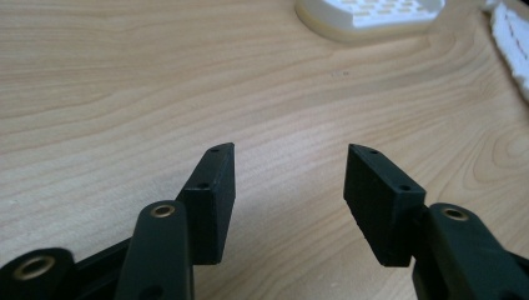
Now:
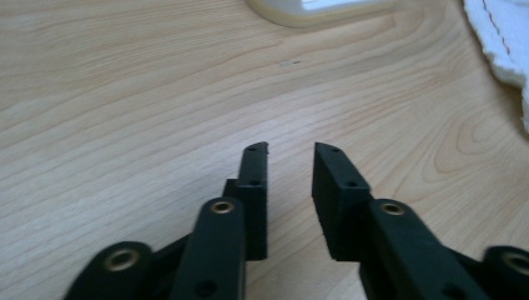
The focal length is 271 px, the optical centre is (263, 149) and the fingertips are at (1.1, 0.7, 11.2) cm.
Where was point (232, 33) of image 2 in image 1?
[289, 43]
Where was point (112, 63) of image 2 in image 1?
[190, 62]
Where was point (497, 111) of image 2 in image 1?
[527, 131]
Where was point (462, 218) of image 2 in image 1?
[501, 224]
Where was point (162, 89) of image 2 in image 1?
[233, 88]
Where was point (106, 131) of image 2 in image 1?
[189, 121]
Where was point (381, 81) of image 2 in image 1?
[421, 95]
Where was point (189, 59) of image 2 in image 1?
[253, 63]
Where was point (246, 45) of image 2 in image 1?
[301, 55]
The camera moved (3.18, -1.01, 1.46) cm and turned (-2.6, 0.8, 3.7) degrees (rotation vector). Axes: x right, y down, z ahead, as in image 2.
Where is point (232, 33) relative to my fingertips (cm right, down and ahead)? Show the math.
Match in image 1: (289, 43)
Lens distortion: small
With the camera's turn undone = (289, 43) rotated by (2.6, -0.8, -3.7) degrees = (278, 27)
Disparity in x = 278 - 232 = 46 px
Pixels from centre = 278 - 263 = 15 px
Depth = (focal length × move right - pixels from centre × move ahead) / disparity = (271 × 3.18 - 15 × 1.46) / 46 = (861.78 - 21.9) / 46 = 839.88 / 46 = 18.3 cm
Right of the camera = (x - centre x) × depth / focal length = (232 - 263) × 18.3 / 271 = -2.1 cm
Down from the camera = (y - centre y) × depth / focal length = (33 - 149) × 18.3 / 271 = -7.8 cm
Offset = (right, down, depth) - fingertips = (-2.1, -7.8, 18.3) - (1.1, 0.7, 11.2) = (-3.2, -8.5, 7.1) cm
Between the fingers? no
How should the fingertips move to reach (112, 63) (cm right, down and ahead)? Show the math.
Match in image 1: (190, 62)
Lens distortion: small
With the camera's turn undone = (190, 62) rotated by (2.6, -0.8, -3.7) degrees = (179, 53)
Disparity in x = 179 - 112 = 67 px
Pixels from centre = 179 - 263 = -84 px
Depth = (focal length × move right - pixels from centre × move ahead) / disparity = (271 × 3.18 - (-84) × 1.46) / 67 = (861.78 - (-122.64)) / 67 = 984.42 / 67 = 14.7 cm
Right of the camera = (x - centre x) × depth / focal length = (112 - 263) × 14.7 / 271 = -8.2 cm
Down from the camera = (y - centre y) × depth / focal length = (63 - 149) × 14.7 / 271 = -4.7 cm
Offset = (right, down, depth) - fingertips = (-8.2, -4.7, 14.7) - (1.1, 0.7, 11.2) = (-9.3, -5.4, 3.5) cm
Between the fingers? no
